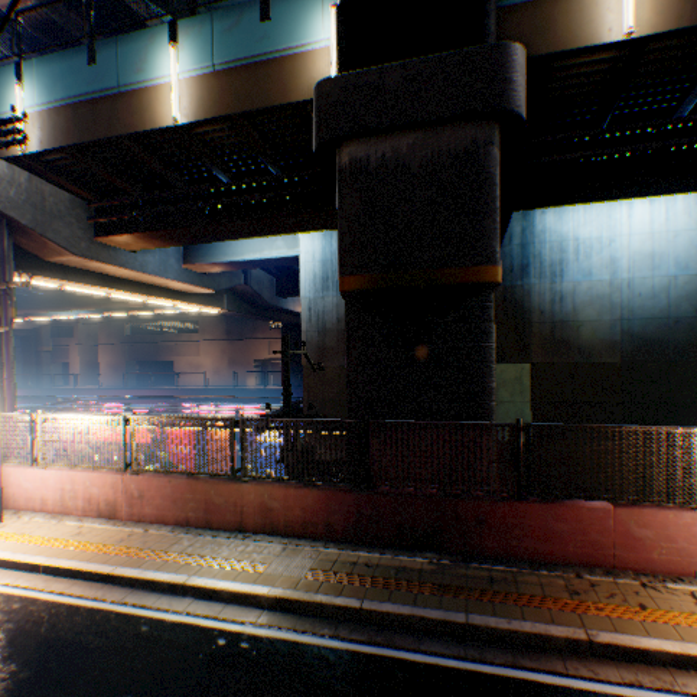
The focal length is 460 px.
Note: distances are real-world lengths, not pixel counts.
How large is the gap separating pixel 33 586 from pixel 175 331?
56.3m

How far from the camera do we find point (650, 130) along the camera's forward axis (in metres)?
12.4

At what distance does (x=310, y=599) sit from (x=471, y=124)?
29.2 feet

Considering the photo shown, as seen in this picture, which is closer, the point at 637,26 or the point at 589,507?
the point at 589,507

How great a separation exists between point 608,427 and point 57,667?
809 cm

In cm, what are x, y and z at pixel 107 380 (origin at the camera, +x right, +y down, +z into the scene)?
(-3306, 445, 6124)

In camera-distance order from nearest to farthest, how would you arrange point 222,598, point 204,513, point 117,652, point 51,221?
point 117,652 < point 222,598 < point 204,513 < point 51,221

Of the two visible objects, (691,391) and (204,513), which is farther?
(691,391)

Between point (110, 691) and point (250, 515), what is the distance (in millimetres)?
3986

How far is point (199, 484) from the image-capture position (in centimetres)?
889

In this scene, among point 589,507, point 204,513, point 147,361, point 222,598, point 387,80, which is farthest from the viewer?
point 147,361

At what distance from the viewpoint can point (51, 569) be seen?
7.35 m

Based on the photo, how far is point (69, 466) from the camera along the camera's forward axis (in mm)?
9633

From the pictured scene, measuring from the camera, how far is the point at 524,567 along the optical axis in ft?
23.9

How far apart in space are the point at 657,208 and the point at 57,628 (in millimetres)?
20493

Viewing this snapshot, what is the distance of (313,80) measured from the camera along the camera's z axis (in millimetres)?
10901

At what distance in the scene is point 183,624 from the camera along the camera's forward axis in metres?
6.03

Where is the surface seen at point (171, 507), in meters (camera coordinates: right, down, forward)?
(-3.62, 3.24, 9.04)

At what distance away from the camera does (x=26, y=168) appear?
1448cm

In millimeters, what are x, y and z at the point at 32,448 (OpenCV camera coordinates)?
(-7075, 2238, 9847)

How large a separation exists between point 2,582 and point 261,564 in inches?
169

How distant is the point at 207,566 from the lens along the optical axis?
7.30 metres

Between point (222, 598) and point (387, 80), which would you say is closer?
point (222, 598)
